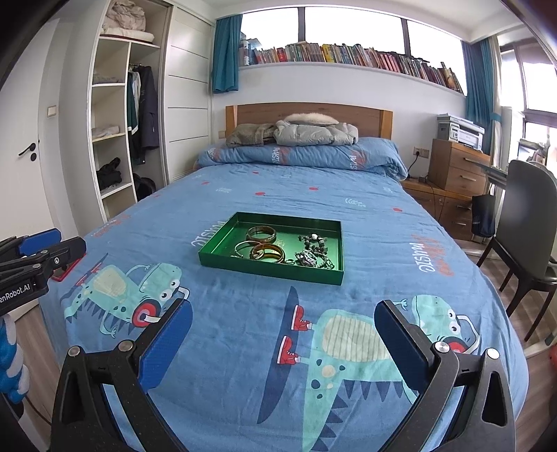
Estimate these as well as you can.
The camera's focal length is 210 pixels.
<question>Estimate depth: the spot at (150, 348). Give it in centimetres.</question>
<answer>6.2 cm.</answer>
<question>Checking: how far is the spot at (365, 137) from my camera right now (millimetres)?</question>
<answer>1664 mm.</answer>
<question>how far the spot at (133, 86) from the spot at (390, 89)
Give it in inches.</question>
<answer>84.7 in.</answer>
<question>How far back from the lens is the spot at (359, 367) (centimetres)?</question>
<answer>24.7 cm.</answer>
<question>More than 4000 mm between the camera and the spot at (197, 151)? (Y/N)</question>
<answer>N.</answer>
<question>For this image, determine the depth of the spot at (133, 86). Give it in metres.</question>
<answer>0.998 m.</answer>
